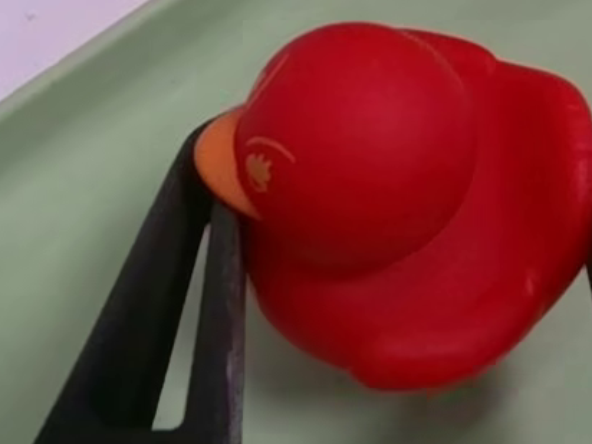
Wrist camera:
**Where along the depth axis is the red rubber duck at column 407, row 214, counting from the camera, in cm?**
11.5cm or so.

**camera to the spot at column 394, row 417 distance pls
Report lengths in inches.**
It's roughly 5.5in from the lens.

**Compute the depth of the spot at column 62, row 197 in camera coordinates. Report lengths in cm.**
Its depth is about 15.7cm.

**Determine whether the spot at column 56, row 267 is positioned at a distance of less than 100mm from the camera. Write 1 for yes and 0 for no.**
0

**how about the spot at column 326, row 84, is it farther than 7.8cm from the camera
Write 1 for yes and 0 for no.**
1

